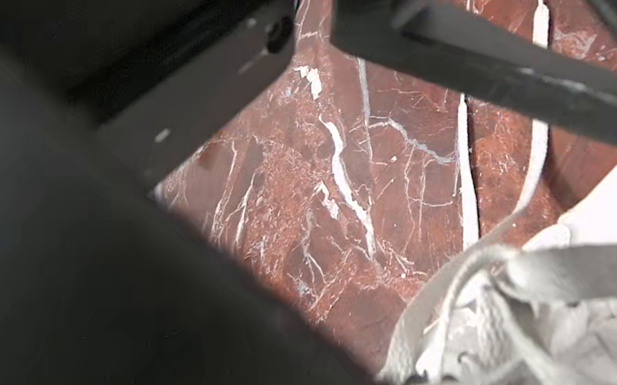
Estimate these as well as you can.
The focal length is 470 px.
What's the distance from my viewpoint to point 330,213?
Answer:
32.7 centimeters
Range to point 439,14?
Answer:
8.9 centimeters
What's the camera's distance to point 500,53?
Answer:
7.7 centimeters
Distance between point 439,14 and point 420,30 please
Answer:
0.6 centimeters
